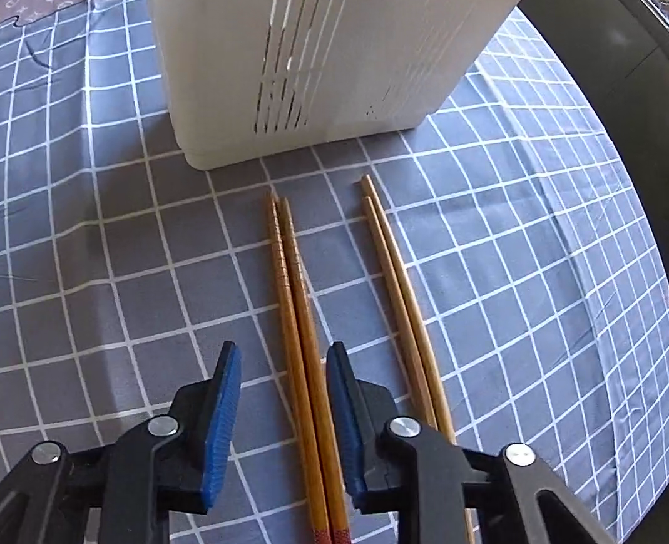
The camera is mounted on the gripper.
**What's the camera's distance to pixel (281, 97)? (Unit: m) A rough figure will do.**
I'd estimate 0.13 m.

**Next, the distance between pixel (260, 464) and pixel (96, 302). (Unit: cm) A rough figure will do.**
I'd say 9 cm.

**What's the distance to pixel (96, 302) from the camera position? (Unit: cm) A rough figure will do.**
I'd say 14 cm.

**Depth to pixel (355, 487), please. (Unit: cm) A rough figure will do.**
I'd estimate 7 cm.

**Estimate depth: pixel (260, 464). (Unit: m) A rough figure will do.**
The depth is 0.14 m.

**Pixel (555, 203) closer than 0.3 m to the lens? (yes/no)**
yes

